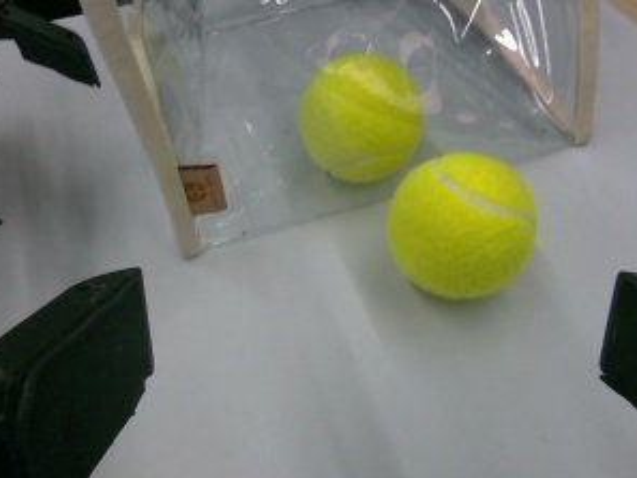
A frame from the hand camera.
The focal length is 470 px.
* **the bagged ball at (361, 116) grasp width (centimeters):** 6.3
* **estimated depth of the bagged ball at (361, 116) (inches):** 8.7
